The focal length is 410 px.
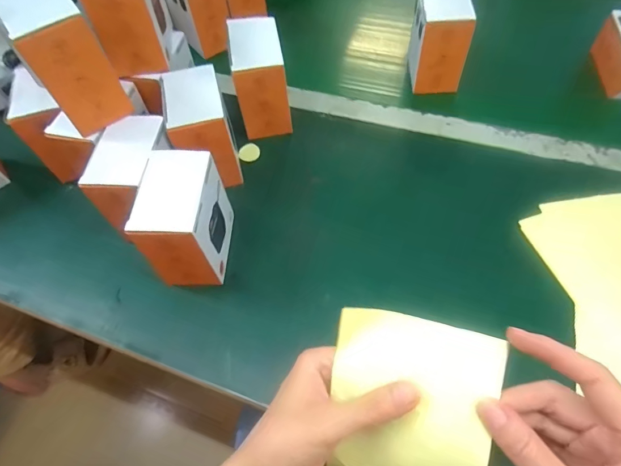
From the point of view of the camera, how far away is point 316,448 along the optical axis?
0.263 metres

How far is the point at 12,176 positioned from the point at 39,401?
870mm

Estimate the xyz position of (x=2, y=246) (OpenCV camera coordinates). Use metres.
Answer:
(-0.410, 0.018, 0.533)

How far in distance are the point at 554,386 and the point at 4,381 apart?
4.425ft

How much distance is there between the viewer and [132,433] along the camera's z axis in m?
1.175

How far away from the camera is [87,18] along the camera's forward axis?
420 millimetres

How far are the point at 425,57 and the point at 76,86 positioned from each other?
429mm

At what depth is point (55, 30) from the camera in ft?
1.151

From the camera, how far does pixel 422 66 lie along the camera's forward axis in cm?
56.8

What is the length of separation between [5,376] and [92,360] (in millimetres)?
215

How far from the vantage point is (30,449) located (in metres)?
1.128

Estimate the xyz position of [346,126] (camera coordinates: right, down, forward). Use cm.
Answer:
(5.2, -15.2, 58.1)

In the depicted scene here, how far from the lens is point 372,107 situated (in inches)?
23.26

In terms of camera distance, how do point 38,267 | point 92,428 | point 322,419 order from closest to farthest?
1. point 322,419
2. point 38,267
3. point 92,428

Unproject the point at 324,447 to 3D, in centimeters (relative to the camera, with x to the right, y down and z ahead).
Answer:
(0.9, 13.9, 26.3)

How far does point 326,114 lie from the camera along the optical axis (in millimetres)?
593

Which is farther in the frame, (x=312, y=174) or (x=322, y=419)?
(x=312, y=174)

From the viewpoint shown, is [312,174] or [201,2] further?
[201,2]

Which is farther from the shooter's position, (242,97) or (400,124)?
(400,124)

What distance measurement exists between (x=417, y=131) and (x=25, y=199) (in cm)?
55.8

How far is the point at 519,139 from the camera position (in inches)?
21.29

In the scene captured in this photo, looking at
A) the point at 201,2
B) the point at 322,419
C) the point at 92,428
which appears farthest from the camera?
the point at 92,428

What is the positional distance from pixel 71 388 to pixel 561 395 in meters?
1.310
